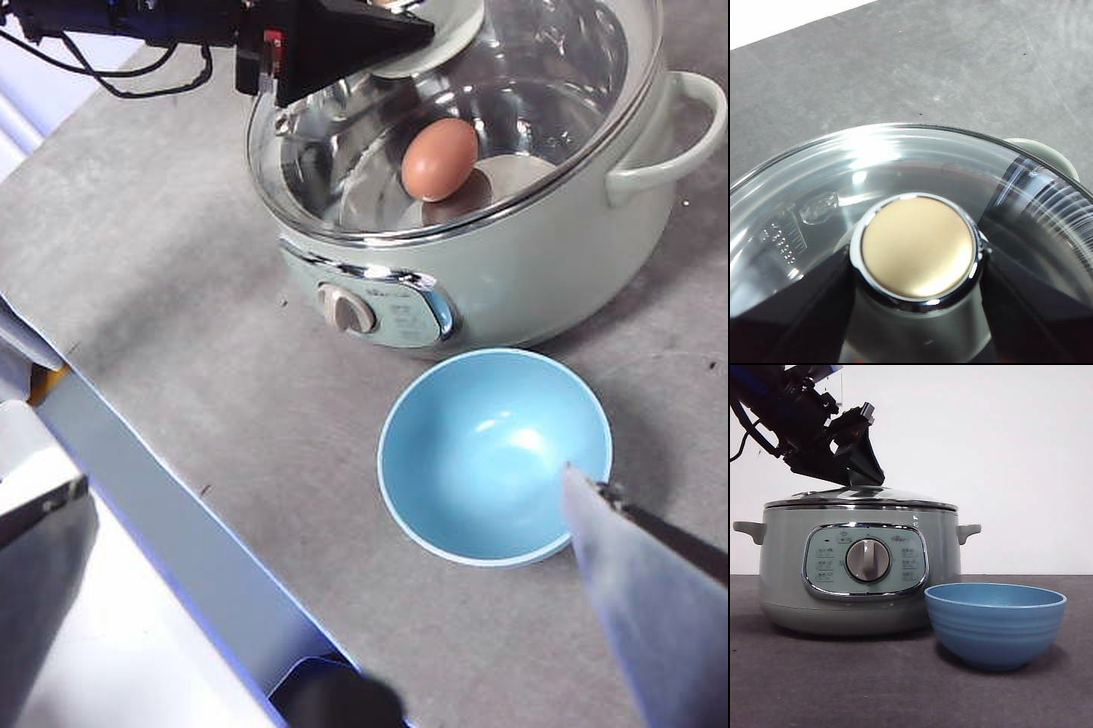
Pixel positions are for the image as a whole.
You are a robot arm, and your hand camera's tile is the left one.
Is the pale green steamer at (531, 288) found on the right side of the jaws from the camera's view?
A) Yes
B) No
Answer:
A
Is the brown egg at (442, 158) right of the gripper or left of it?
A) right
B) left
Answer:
A
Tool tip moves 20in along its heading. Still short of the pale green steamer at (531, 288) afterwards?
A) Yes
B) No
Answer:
B
